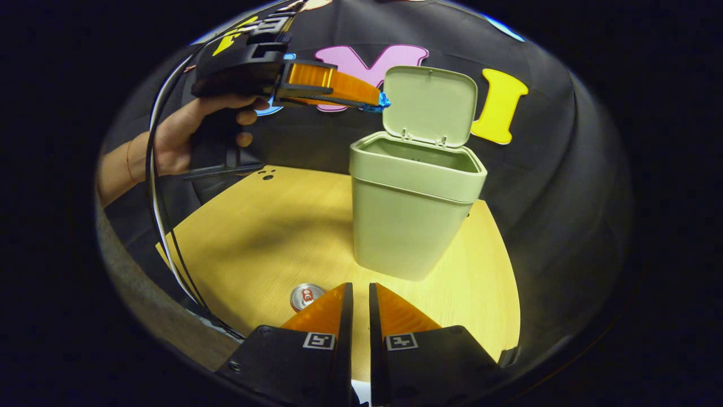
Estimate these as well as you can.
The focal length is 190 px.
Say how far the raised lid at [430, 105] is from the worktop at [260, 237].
0.551 m.
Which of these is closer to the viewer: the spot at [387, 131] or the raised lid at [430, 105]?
The raised lid at [430, 105].
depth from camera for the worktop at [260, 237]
0.435 m.
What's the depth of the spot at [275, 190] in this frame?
0.652 m.
